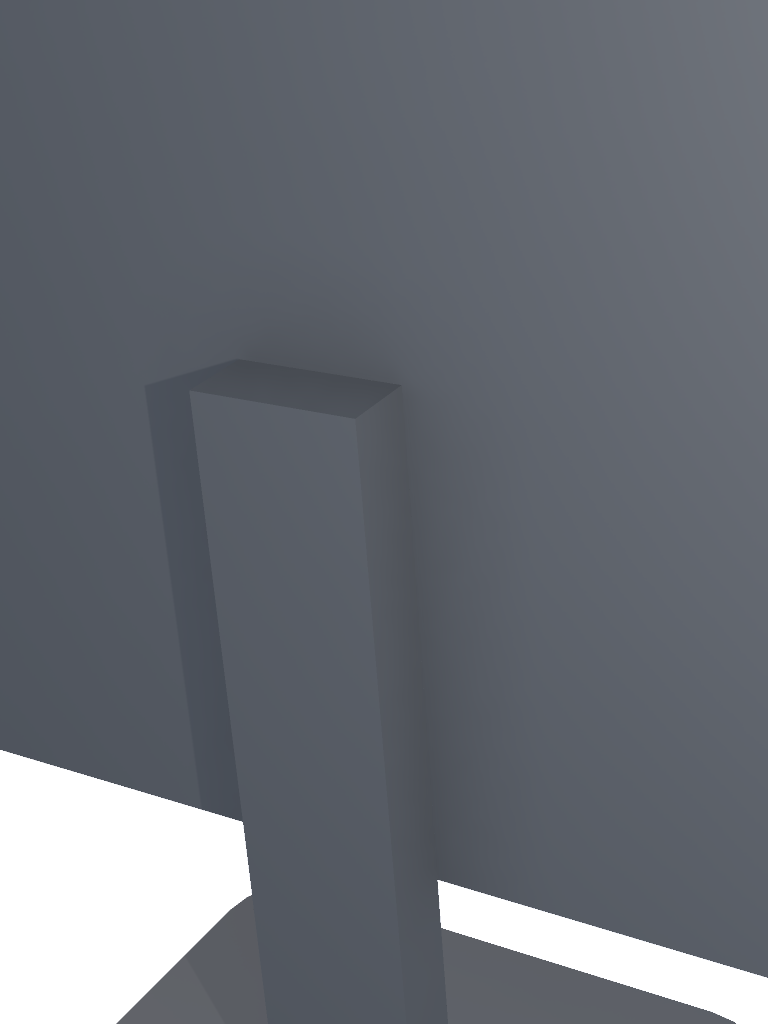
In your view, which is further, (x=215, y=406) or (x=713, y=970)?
(x=713, y=970)

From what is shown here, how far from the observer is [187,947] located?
775mm

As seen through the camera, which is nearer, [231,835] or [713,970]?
[713,970]

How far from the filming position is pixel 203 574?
621 mm

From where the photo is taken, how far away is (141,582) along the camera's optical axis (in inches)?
25.07

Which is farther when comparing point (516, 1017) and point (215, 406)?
point (516, 1017)

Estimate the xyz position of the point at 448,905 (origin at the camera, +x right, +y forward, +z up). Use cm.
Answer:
(2.6, 78.7, -15.8)

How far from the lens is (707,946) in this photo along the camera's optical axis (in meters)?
0.58

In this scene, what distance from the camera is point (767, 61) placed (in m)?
0.46

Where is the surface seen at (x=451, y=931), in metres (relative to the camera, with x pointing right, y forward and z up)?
(0.026, 0.757, -0.162)

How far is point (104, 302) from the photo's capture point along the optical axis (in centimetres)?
59.4

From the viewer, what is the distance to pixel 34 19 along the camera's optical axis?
1.843 feet

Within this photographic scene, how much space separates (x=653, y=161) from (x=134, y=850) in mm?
457

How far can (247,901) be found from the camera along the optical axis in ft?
2.57

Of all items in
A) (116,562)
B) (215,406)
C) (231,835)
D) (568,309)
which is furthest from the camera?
(231,835)

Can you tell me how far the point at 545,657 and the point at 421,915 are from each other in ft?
0.35

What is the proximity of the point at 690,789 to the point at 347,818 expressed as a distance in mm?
106

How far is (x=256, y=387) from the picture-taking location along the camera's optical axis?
55.3 cm

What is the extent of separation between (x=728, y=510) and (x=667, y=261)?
68 millimetres

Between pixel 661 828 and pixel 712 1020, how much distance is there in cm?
16.5

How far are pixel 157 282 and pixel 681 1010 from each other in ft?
1.08

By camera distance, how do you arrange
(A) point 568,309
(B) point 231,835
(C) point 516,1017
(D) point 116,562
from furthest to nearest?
(B) point 231,835 > (C) point 516,1017 > (D) point 116,562 > (A) point 568,309

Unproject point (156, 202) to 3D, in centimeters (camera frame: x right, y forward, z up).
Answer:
(-6.6, 56.7, 8.9)
